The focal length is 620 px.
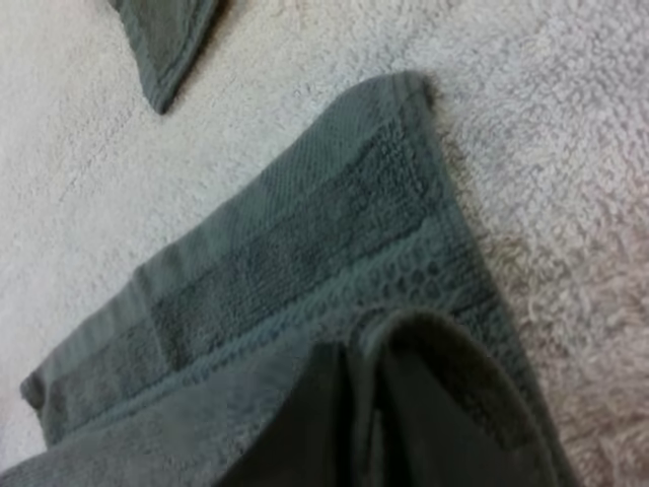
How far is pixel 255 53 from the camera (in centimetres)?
22.9

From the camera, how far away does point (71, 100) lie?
0.33m

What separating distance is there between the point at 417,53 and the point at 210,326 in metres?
0.10

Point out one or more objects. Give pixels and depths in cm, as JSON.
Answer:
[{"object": "crumpled towel", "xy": [167, 41], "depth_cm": 26.2}]

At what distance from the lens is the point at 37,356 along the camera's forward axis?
35.2cm

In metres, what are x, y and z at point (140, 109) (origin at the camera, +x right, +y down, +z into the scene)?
(-0.087, -0.066, 0.283)

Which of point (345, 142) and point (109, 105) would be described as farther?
point (109, 105)

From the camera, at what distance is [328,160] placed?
0.484 ft

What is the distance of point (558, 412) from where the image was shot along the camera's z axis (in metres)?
0.15

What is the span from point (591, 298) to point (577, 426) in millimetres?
30

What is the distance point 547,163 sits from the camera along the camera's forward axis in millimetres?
152

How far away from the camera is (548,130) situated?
15.2cm

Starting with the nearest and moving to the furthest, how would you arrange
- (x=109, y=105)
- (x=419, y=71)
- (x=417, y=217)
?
(x=417, y=217), (x=419, y=71), (x=109, y=105)

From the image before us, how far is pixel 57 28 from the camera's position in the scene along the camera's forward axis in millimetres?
345

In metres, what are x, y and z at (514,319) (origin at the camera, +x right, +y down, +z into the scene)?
(0.041, 0.015, 0.139)

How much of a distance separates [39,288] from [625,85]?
0.32 metres

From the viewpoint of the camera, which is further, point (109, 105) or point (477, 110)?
point (109, 105)

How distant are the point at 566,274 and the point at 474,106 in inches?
2.02
